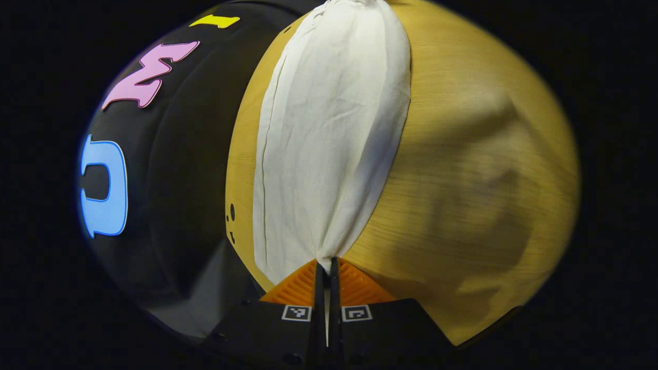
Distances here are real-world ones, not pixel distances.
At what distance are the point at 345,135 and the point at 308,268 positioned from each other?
124mm

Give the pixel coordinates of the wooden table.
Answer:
(475,169)

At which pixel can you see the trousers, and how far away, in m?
[331, 137], 0.138 m

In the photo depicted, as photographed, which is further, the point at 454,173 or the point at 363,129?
the point at 363,129

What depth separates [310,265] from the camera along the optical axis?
0.402 feet

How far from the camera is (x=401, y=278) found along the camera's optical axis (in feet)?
0.298

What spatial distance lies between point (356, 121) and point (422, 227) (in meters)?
0.097

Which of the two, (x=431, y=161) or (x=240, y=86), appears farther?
(x=240, y=86)

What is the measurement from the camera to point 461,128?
67 mm

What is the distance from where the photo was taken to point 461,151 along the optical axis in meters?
0.069

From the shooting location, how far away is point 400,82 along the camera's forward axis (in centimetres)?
8.7

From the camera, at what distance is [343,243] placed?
124 mm

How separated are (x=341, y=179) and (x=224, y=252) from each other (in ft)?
2.069

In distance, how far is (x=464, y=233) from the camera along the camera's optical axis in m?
0.066

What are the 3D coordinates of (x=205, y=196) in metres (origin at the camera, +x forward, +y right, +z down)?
(0.459, -0.420, 0.043)

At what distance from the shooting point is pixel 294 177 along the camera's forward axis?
180mm

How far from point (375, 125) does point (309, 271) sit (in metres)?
0.130

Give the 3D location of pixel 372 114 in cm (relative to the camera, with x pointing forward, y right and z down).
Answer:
(10.6, 3.1, -5.7)

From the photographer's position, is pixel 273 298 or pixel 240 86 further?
pixel 240 86
